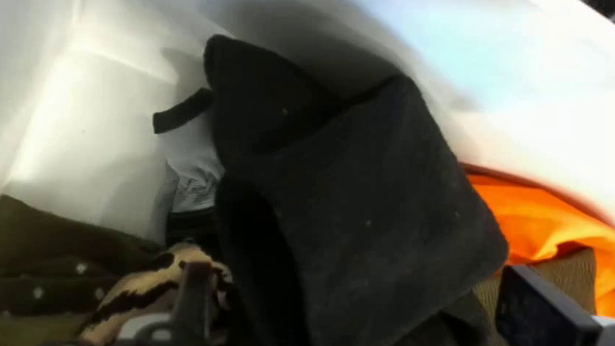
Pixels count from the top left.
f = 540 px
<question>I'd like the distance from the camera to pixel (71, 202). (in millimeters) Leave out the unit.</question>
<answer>201</answer>
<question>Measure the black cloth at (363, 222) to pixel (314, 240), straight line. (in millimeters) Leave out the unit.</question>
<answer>19</answer>
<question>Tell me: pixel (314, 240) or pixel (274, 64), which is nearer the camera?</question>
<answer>pixel (314, 240)</answer>
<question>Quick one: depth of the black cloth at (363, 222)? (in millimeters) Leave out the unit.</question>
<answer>148</answer>
